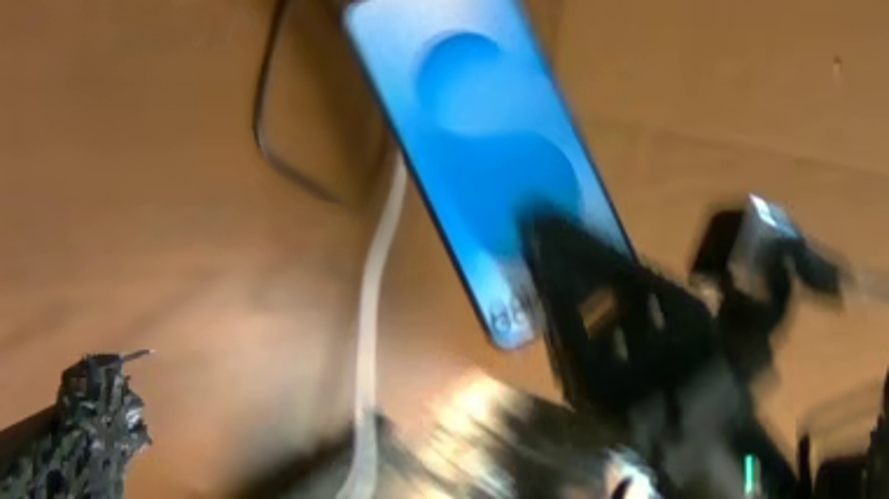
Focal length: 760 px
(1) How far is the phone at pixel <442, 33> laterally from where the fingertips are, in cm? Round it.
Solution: 2 cm to the left, more or less.
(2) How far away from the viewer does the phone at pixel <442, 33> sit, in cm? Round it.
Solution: Maybe 30 cm.
